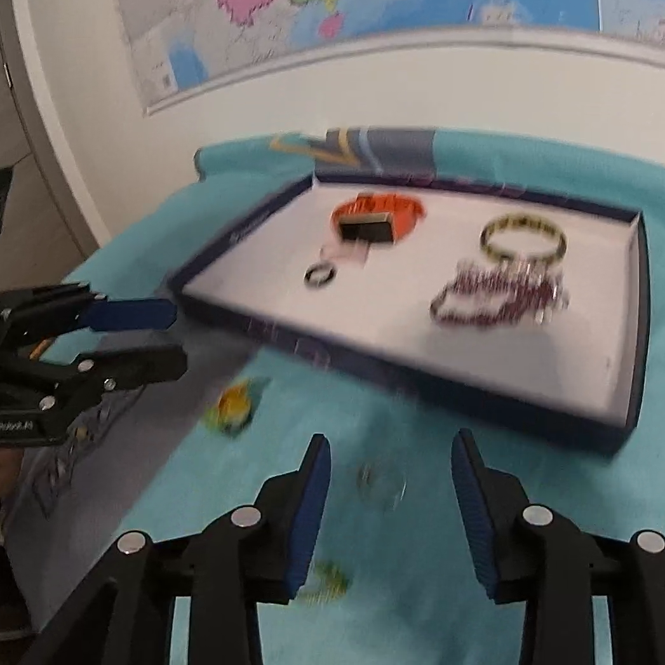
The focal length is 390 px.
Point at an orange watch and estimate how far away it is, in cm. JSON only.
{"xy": [374, 219], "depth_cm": 26.9}
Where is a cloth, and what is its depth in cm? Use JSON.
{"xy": [403, 632], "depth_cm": 11.5}
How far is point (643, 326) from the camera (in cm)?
15.9
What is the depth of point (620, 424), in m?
0.124
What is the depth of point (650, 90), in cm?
21.8
